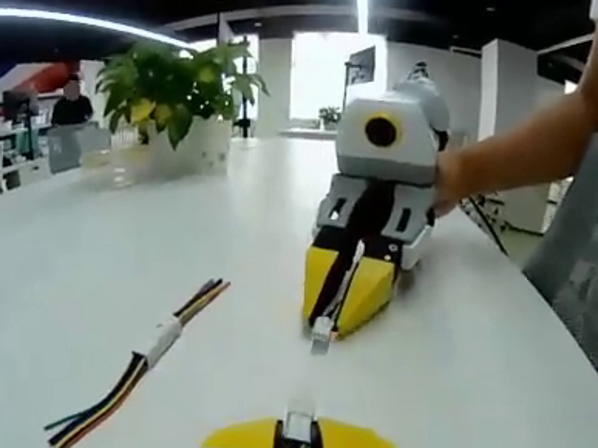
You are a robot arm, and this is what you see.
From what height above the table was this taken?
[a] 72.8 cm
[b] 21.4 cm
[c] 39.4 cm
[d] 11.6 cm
[d] 11.6 cm
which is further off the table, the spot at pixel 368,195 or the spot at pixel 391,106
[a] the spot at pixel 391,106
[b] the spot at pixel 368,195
[a] the spot at pixel 391,106
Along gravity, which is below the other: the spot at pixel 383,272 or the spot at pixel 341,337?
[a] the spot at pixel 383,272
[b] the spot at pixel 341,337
[b] the spot at pixel 341,337
